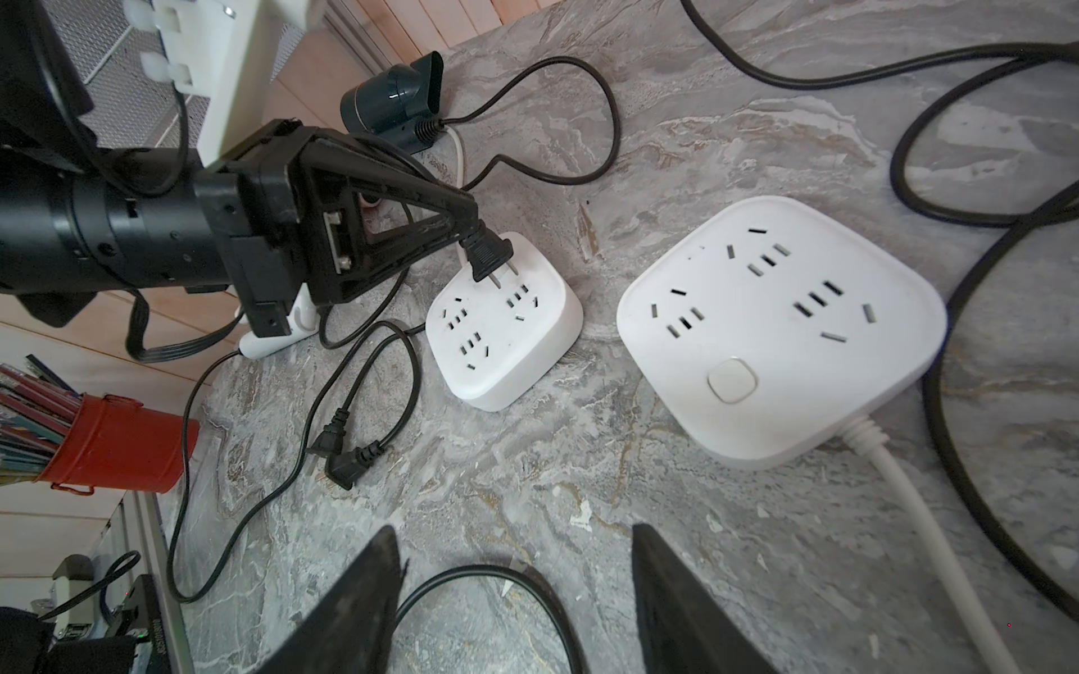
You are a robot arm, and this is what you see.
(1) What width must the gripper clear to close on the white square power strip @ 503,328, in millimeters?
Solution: Roughly 97 millimeters.
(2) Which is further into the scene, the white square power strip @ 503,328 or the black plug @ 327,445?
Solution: It's the black plug.
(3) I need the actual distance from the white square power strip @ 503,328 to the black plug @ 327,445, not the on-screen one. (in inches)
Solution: It's about 7.4 inches.
